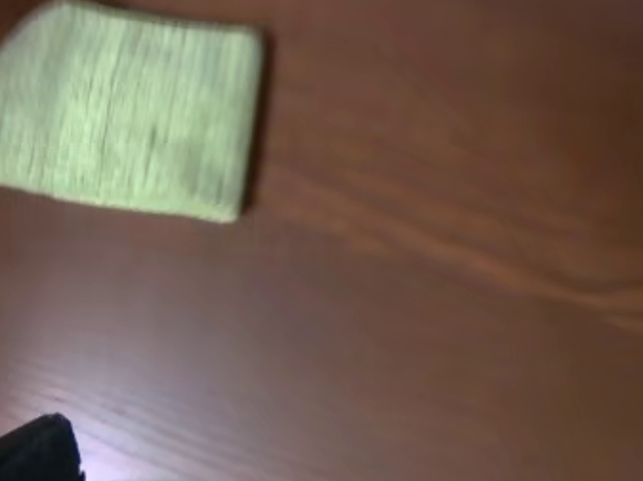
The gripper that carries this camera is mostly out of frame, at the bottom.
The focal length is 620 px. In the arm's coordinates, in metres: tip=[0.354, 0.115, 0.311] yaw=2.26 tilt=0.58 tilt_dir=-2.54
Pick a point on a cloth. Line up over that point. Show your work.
Cloth: pixel (113, 119)
Going straight down, the gripper lands at: (343, 364)
Offset right in the image ≈ -0.157 m
Offset up in the image ≈ 0.163 m
Image right, in the arm's axes = (cos(yaw), sin(yaw)) = (cos(2.26), sin(2.26)) = (-0.636, 0.772)
Image up, in the arm's axes = (-sin(yaw), cos(yaw)) = (-0.772, -0.636)
Move = offset right × image right + offset up × image up = -0.157 × (-0.636, 0.772) + 0.163 × (-0.772, -0.636) = (-0.026, -0.225) m
New position = tip + move = (0.354, 0.115) + (-0.026, -0.225) = (0.328, -0.110) m
Distance to move = √((-0.026)² + (-0.225)²) = 0.226 m
Lined up to begin with (within 0.02 m)? 0.226 ≥ 0.02, so no
